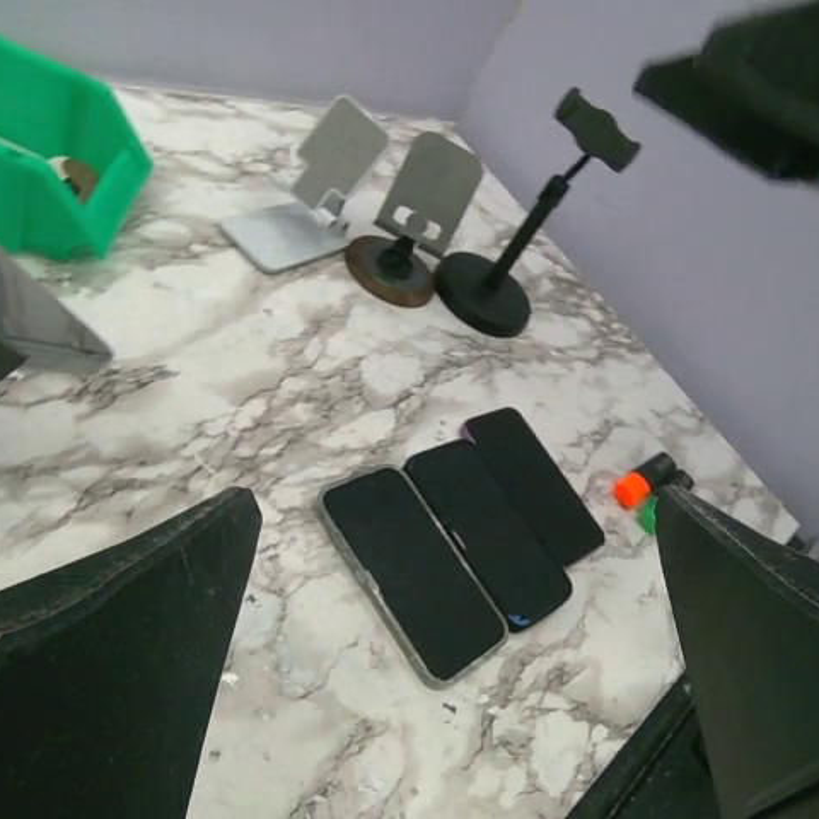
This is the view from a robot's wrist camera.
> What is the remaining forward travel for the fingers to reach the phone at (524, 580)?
14.1 centimetres
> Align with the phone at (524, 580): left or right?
right
